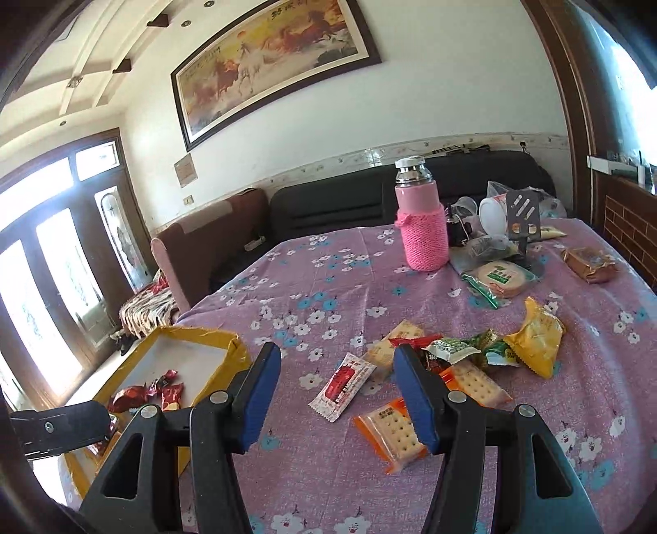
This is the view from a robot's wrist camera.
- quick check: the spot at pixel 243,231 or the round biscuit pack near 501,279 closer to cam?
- The round biscuit pack near 501,279.
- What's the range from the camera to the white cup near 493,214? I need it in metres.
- 0.408 m.
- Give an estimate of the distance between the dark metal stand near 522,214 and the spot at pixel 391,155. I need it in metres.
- 1.363 m.
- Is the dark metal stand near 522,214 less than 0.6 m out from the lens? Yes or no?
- Yes.
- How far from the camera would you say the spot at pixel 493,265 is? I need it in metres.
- 0.329 m.
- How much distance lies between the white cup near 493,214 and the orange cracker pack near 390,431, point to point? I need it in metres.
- 0.432 m.
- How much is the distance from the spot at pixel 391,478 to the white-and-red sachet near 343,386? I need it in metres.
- 0.103 m.
